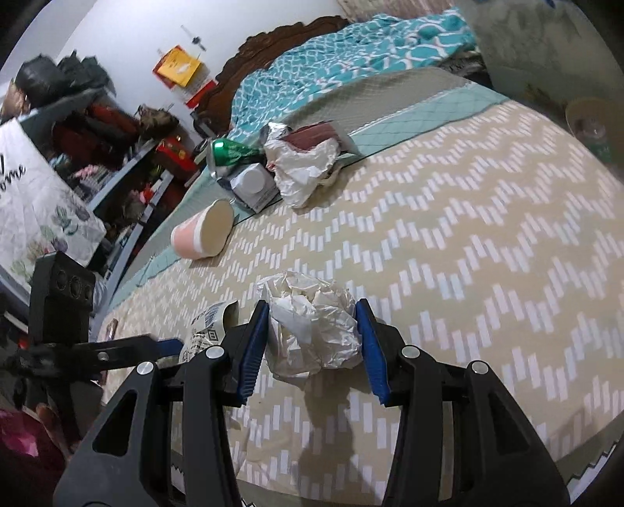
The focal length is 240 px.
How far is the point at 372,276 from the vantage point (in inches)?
5.74

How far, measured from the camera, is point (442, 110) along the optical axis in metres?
0.214

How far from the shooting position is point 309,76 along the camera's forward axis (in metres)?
1.077

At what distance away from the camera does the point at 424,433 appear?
42mm

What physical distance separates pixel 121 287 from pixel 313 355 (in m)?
0.851

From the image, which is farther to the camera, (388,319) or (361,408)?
(388,319)

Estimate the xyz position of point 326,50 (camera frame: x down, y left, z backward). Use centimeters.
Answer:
(-156.5, -11.9, -140.2)

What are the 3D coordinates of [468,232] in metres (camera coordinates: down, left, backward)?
(-0.011, -0.094, -0.122)

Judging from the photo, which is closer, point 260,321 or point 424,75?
point 260,321

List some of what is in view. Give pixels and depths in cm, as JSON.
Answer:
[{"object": "crumpled paper ball", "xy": [312, 323], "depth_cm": 9.5}]

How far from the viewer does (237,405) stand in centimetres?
6.3

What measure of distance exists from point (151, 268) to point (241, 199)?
34.1cm

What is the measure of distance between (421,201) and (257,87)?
199.5 cm

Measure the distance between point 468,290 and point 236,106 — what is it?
6.820ft

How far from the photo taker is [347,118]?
341mm

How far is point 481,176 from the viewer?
0.136m

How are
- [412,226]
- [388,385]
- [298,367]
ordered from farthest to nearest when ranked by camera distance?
[412,226] → [298,367] → [388,385]

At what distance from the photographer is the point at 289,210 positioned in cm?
24.7
